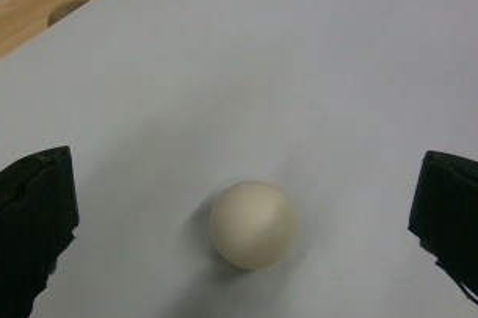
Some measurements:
For my lab report, what is the width of the white ball? Use m. Number only.
Answer:
0.04
What distance is the white ball from the camera at? Use m. Number only.
Answer:
0.14
